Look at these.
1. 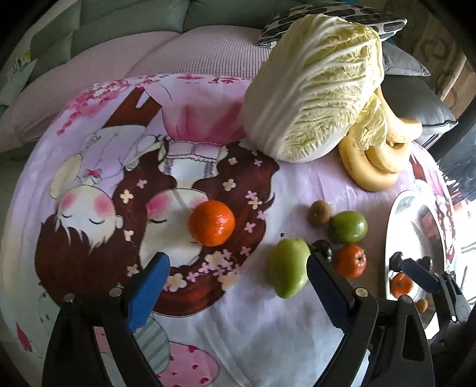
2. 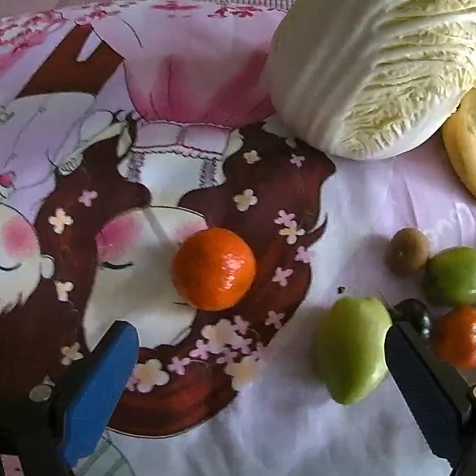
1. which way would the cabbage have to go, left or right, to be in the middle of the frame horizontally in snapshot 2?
left
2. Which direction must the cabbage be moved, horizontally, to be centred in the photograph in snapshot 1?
left
